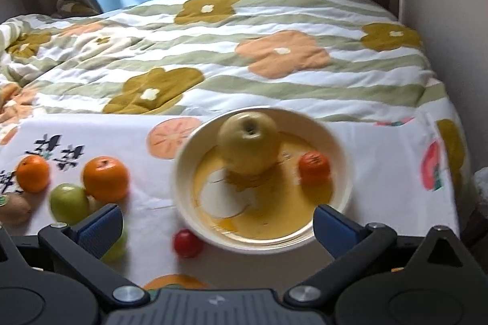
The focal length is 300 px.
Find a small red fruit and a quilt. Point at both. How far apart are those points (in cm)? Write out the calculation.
Small red fruit: at (187, 243), depth ≈ 28.0 cm
Quilt: at (211, 58), depth ≈ 89.8 cm
Gap in the image plane ≈ 34.6 cm
Depth gap = 89.8 - 28.0 = 61.8 cm
Total distance = sqrt(gap in the image plane^2 + depth gap^2) = sqrt(34.6^2 + 61.8^2) = 70.8 cm
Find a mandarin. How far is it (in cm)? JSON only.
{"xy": [313, 166], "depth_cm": 30.8}
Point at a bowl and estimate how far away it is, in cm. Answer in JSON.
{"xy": [187, 170], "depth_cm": 35.0}
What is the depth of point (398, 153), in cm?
33.5
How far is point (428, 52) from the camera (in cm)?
95.8
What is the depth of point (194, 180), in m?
0.352
